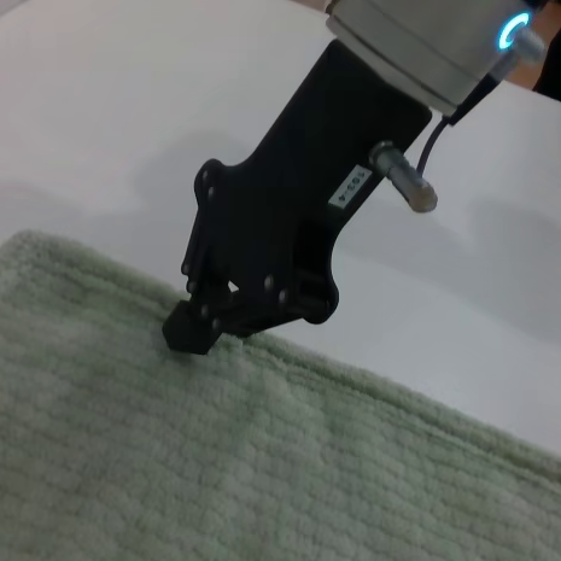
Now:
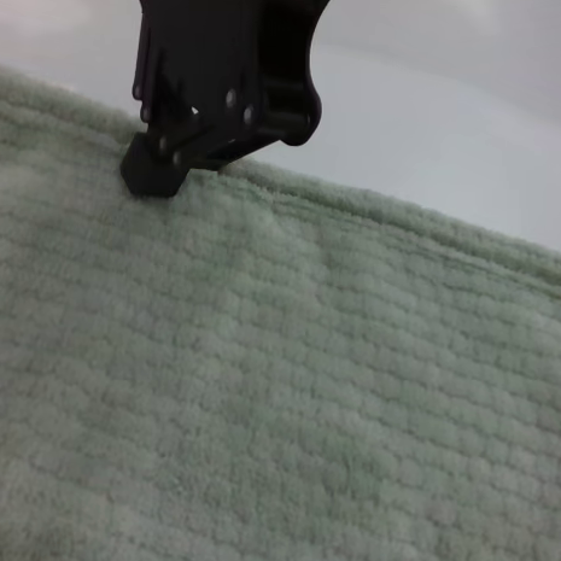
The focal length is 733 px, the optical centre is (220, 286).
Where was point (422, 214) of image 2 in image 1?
[411, 395]
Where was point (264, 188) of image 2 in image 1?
[281, 359]
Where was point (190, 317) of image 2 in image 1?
[213, 462]
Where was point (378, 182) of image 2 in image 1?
[375, 365]
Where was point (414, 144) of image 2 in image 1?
[405, 336]
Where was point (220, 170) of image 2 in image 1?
[245, 340]
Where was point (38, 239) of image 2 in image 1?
[93, 382]
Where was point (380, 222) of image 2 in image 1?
[375, 398]
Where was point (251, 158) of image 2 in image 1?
[271, 332]
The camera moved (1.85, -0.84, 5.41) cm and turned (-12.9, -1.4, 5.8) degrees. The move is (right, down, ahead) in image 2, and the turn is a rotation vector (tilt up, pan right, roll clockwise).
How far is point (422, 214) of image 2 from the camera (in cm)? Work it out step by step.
Same point in image 1: (411, 395)
Lens distortion: small
Without the rotation = (411, 395) rotated by (12.9, 1.4, -5.8) degrees = (431, 209)
Parallax in x = 431 − 422 = 9 px, too small to triangulate
Depth by eye ≈ 28.3 cm
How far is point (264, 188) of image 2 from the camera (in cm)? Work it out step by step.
Same point in image 1: (281, 359)
Lens distortion: small
Without the rotation = (281, 359) rotated by (12.9, 1.4, -5.8) degrees = (298, 186)
Parallax in x = 298 − 264 = 34 px
Pixels from centre = 298 − 220 = 78 px
Depth = (focal length × move right − pixels from centre × move ahead) ÷ parallax = (733 × 1.85 − 78 × 5.41) ÷ 34 = (1356.05 − 421.98) ÷ 34 = 934.07 ÷ 34 = 27.5 cm
